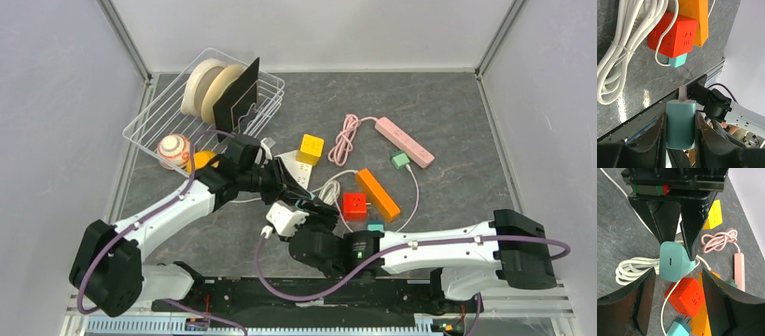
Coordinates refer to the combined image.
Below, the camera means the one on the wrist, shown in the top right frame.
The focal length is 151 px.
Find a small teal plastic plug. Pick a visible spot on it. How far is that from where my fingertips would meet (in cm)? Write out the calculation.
Where the fingertips would meet: at (681, 111), depth: about 14.9 cm
Small teal plastic plug: at (681, 123), depth: about 13.4 cm
Ahead = object depth - fingertip depth = 13.4 - 14.9 = -1.5 cm
Right of the fingertips: about 0.0 cm
Down from the fingertips: about 0.8 cm
Total distance = sqrt(ahead^2 + right^2 + down^2) = sqrt((-1.5)^2 + 0.0^2 + 0.8^2) = 1.7 cm
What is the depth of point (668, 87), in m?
0.41
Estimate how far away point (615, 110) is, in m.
0.28
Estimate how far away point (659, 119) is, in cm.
11.3
